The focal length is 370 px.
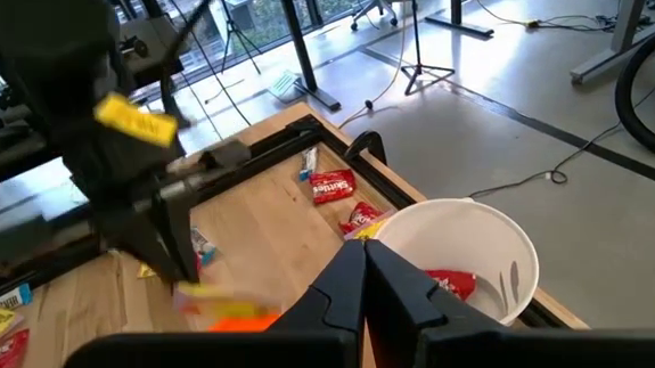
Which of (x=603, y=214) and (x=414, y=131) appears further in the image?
(x=414, y=131)

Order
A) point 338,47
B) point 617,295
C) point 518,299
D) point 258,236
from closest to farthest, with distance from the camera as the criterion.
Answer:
1. point 518,299
2. point 258,236
3. point 617,295
4. point 338,47

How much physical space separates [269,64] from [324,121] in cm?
290.2

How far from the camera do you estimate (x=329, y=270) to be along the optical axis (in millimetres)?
82

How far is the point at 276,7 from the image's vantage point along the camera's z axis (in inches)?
137.49

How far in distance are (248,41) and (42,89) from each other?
11.989ft

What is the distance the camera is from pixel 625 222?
1380 millimetres

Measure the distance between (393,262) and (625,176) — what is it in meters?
1.92

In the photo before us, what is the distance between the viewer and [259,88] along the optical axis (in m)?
3.10

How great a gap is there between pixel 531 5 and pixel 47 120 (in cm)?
370.9

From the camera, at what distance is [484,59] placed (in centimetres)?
260.7

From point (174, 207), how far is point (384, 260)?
22.3 cm

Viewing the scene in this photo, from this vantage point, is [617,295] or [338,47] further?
[338,47]

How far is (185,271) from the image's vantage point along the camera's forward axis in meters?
0.28

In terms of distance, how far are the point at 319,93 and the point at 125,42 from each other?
186.2 cm

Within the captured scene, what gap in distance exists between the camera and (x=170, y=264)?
0.27m

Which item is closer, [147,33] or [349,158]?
[349,158]

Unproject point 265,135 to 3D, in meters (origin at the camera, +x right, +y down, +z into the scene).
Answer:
(-0.128, -0.102, 0.775)

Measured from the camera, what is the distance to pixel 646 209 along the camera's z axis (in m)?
1.40

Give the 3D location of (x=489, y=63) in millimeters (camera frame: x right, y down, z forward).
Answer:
(1120, -834, 2549)

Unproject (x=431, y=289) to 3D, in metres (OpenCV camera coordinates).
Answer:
(0.021, 0.021, 0.072)

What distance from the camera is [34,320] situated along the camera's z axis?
550 millimetres

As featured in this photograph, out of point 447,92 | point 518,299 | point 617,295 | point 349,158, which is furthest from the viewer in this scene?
point 447,92
